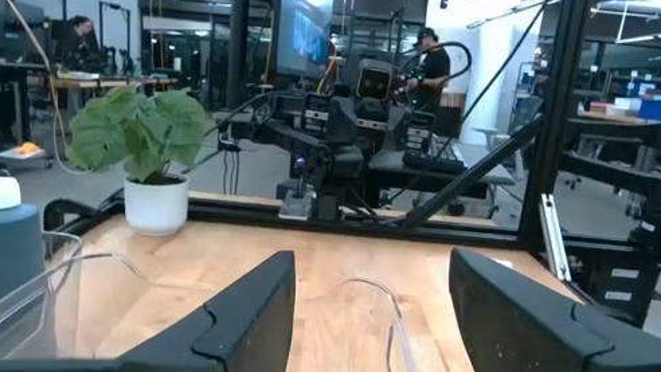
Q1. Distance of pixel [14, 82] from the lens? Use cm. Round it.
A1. 372 cm

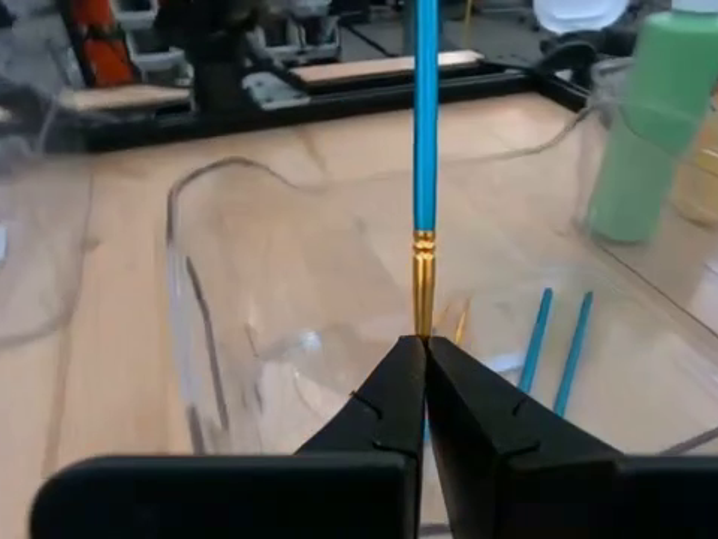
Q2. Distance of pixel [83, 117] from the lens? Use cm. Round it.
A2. 45 cm

